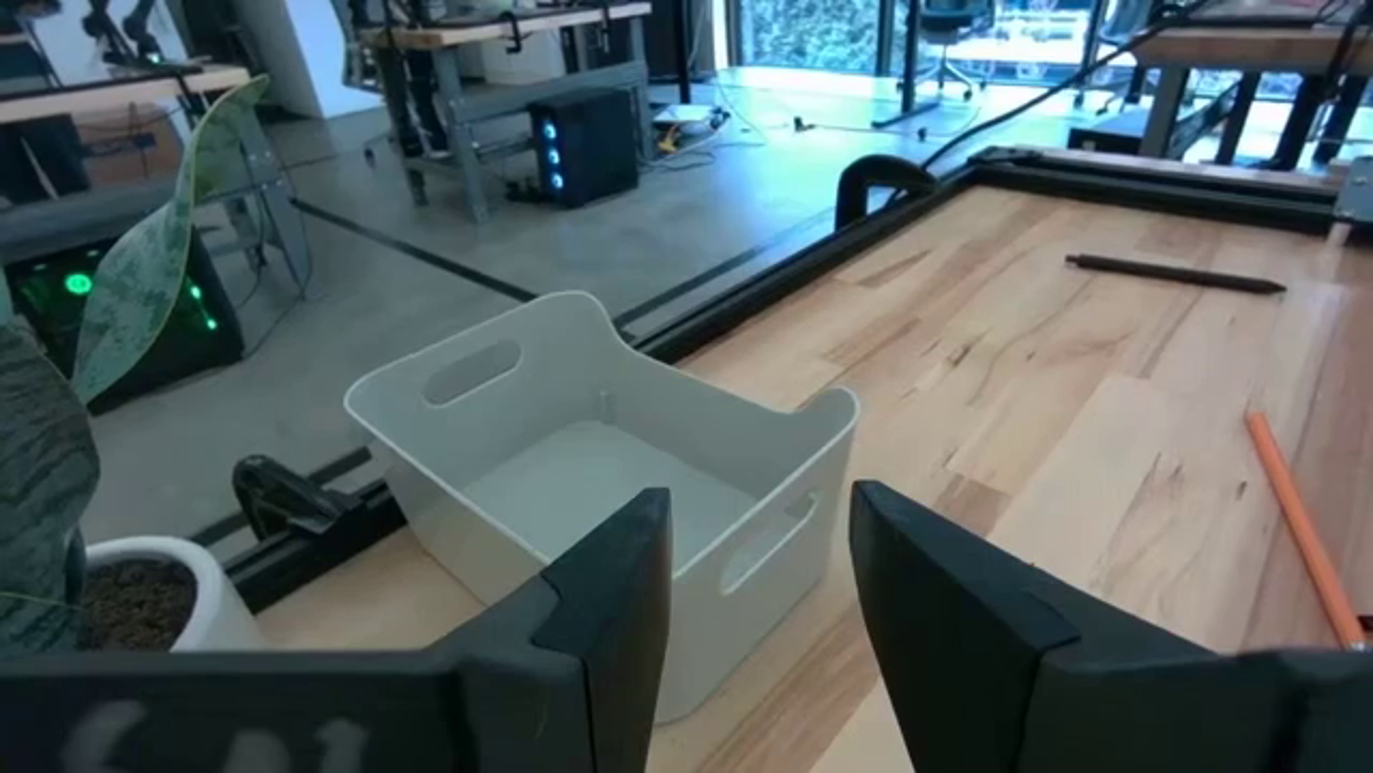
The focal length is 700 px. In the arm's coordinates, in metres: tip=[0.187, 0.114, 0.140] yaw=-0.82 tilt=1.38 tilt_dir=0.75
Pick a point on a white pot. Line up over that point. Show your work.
White pot: pixel (222, 625)
Where the gripper would land: below the picture
Gap right in the picture: about -0.161 m
Gap up in the picture: about 0.062 m
Picture right, in the arm's axes = (cos(yaw), sin(yaw)) = (cos(-0.82), sin(-0.82)) = (0.682, -0.731)
Picture up, in the arm's axes = (-sin(yaw), cos(yaw)) = (0.731, 0.682)
Move = gap right * picture right + gap up * picture up = -0.161 * (0.682, -0.731) + 0.062 * (0.731, 0.682) = (-0.064, 0.160) m
New position = tip + move = (0.187, 0.114) + (-0.064, 0.160) = (0.123, 0.274) m
Length of the move = sqrt((-0.064)^2 + 0.160^2) = 0.172 m
Already lined up (within 0.02 m)? 0.172 >= 0.02, so no
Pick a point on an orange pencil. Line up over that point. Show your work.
Orange pencil: pixel (1341, 615)
Where the gripper would land: below the picture
Gap right in the picture: about 0.235 m
Gap up in the picture: about 0.099 m
Picture right, in the arm's axes = (cos(yaw), sin(yaw)) = (cos(-0.82), sin(-0.82)) = (0.682, -0.731)
Picture up, in the arm's axes = (-sin(yaw), cos(yaw)) = (0.731, 0.682)
Move = gap right * picture right + gap up * picture up = 0.235 * (0.682, -0.731) + 0.099 * (0.731, 0.682) = (0.233, -0.104) m
New position = tip + move = (0.187, 0.114) + (0.233, -0.104) = (0.420, 0.010) m
Length of the move = sqrt(0.233^2 + (-0.104)^2) = 0.255 m
Already lined up (within 0.02 m)? 0.255 >= 0.02, so no
